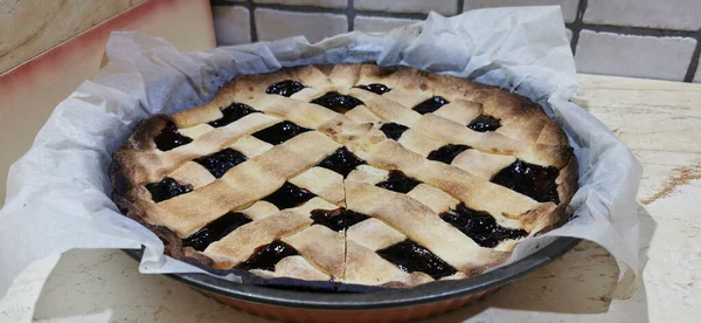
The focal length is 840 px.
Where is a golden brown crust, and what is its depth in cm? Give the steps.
Pixel: (359, 183)
Edge pixels: (113, 183), (576, 165)
Size in pixels = √((576 − 113)² + (183 − 165)²) = 463 px
Actual size ≈ 26.5 cm
Depth = focal length × actual size / size in pixels = 840 × 26.5 / 463 = 48.1 cm
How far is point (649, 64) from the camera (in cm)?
62.9
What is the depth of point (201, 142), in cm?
51.2
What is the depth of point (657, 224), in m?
0.48
